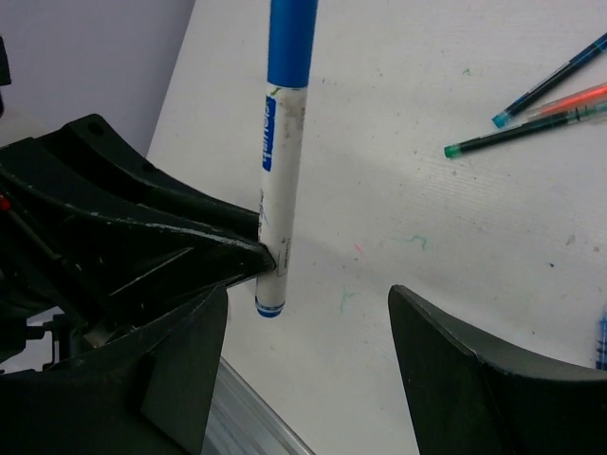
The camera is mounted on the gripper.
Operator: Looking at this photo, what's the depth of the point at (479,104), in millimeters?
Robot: 300 millimeters
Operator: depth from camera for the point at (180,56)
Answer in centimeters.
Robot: 63.9 centimeters
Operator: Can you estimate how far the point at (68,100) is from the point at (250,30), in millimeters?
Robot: 321 millimeters
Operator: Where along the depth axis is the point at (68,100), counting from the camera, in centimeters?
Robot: 59.0 centimeters
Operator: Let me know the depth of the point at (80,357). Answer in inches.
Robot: 3.1 inches
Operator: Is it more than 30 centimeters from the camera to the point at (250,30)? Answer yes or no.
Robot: Yes
